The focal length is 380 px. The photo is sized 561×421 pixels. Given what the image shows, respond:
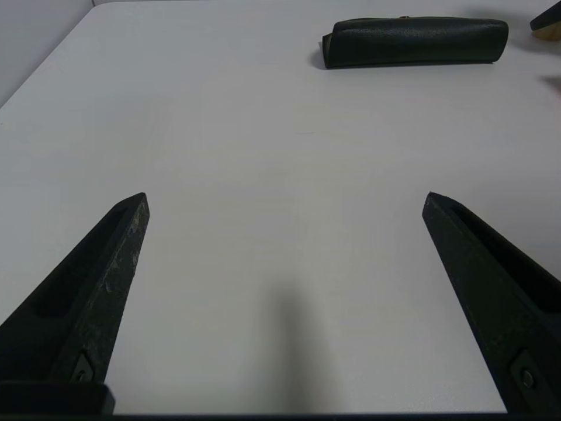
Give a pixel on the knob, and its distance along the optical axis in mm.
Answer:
(552, 30), 438 mm

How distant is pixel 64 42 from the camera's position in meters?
0.437

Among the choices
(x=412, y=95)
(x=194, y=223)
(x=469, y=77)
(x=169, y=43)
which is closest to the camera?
(x=194, y=223)

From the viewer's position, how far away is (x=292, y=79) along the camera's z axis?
1.211 feet

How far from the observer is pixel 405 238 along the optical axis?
225 millimetres

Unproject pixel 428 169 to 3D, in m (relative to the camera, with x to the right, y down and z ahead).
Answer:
(0.104, -0.028, 0.272)

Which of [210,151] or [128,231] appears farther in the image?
[210,151]

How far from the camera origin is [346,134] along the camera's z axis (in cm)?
30.1

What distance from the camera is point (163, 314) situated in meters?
0.185

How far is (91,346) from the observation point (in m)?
0.076

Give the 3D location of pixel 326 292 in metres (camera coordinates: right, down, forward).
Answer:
(0.023, 0.042, 0.198)

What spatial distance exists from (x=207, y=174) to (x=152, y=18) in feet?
1.150

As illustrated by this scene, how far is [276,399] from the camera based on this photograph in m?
0.159

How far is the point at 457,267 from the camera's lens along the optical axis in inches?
4.14

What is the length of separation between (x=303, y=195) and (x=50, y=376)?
20.2 centimetres

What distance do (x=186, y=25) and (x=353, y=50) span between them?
23.1 centimetres

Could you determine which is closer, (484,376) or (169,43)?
(484,376)

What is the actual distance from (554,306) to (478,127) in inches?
10.39
